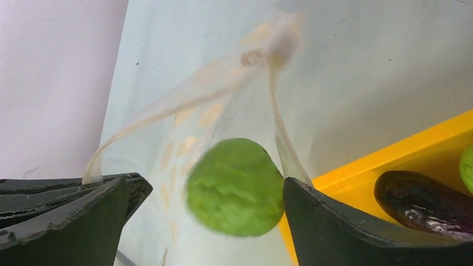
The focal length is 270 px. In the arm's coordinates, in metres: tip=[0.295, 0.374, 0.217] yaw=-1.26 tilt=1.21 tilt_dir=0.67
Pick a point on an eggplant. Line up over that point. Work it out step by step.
Eggplant: at (423, 206)
Spot straight below the gripper: (208, 184)
Gap right in the picture ≈ 0.080 m
Gap up in the picture ≈ -0.013 m
Picture right, in the arm's axes = (cos(yaw), sin(yaw)) = (cos(-1.26), sin(-1.26)) = (0.306, -0.952)
Picture up, in the arm's axes = (-sin(yaw), cos(yaw)) = (0.952, 0.306)
Move = gap right × picture right + gap up × picture up = 0.080 × (0.306, -0.952) + (-0.013) × (0.952, 0.306) = (0.012, -0.080) m
Goal = tip + move = (0.295, 0.374) + (0.012, -0.080) = (0.307, 0.294) m
Distance to move = √(0.012² + (-0.080)²) = 0.081 m
Already lined up (within 0.02 m)? 0.081 ≥ 0.02, so no
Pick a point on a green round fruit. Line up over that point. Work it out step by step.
Green round fruit: at (235, 186)
Spot straight below the gripper: (208, 184)
Gap right in the picture ≈ 0.014 m
Gap up in the picture ≈ -0.001 m
Picture right, in the arm's axes = (cos(yaw), sin(yaw)) = (cos(-1.26), sin(-1.26)) = (0.306, -0.952)
Picture up, in the arm's axes = (-sin(yaw), cos(yaw)) = (0.952, 0.306)
Move = gap right × picture right + gap up × picture up = 0.014 × (0.306, -0.952) + (-0.001) × (0.952, 0.306) = (0.003, -0.014) m
Goal = tip + move = (0.295, 0.374) + (0.003, -0.014) = (0.298, 0.360) m
Distance to move = √(0.003² + (-0.014)²) = 0.014 m
Already lined up (within 0.02 m)? 0.014 < 0.02, so yes
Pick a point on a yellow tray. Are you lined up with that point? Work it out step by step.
Yellow tray: at (380, 155)
Spot straight below the gripper: (208, 184)
Gap right in the picture ≈ 0.059 m
Gap up in the picture ≈ 0.026 m
Picture right, in the arm's axes = (cos(yaw), sin(yaw)) = (cos(-1.26), sin(-1.26)) = (0.306, -0.952)
Picture up, in the arm's axes = (-sin(yaw), cos(yaw)) = (0.952, 0.306)
Move = gap right × picture right + gap up × picture up = 0.059 × (0.306, -0.952) + 0.026 × (0.952, 0.306) = (0.043, -0.048) m
Goal = tip + move = (0.295, 0.374) + (0.043, -0.048) = (0.338, 0.326) m
Distance to move = √(0.043² + (-0.048)²) = 0.064 m
Lined up (within 0.02 m)? 0.064 ≥ 0.02, so no
